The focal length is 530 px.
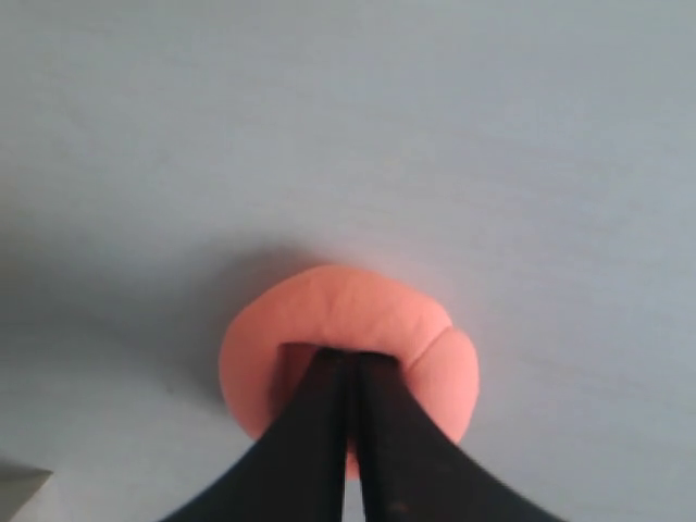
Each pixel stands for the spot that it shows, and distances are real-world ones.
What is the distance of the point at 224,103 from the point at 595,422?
0.122 meters

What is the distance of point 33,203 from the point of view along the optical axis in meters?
0.135

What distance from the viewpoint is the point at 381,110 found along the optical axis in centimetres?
12.5

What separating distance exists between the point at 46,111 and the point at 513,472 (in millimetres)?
149

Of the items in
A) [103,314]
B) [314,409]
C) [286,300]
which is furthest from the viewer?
[103,314]

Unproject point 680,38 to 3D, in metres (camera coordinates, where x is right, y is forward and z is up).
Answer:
(0.073, 0.118, 0.044)

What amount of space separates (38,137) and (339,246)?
0.255 feet

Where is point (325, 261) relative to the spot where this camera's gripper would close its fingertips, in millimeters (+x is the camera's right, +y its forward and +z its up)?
(-7, 13, 28)

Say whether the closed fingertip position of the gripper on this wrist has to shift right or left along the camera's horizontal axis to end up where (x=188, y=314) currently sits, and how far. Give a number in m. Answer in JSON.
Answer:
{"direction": "left", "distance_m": 0.042}

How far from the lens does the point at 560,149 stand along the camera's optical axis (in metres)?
0.124

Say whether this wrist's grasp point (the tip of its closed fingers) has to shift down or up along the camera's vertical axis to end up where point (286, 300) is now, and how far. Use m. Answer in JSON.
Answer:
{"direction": "up", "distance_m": 0.020}

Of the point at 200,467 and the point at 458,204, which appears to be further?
the point at 200,467

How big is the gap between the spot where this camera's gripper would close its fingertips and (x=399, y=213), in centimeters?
4.3

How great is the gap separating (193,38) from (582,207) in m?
0.099

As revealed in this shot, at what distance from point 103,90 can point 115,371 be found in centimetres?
7.2

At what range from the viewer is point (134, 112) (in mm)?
129

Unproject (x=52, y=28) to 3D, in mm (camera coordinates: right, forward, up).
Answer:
(-68, 126, 49)

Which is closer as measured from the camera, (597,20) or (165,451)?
(597,20)

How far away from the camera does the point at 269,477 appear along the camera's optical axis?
70 mm

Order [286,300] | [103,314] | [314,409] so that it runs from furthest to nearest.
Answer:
[103,314] > [286,300] > [314,409]

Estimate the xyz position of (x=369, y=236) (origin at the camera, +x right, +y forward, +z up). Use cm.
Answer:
(0.6, 13.1, 0.1)

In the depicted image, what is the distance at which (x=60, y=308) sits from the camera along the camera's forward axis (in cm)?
14.1

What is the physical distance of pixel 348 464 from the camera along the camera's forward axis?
0.371 ft

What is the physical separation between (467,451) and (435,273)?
0.049 meters

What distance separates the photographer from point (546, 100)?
12.2cm

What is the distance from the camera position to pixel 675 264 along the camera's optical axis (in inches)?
5.06

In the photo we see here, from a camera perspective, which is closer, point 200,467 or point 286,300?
point 286,300
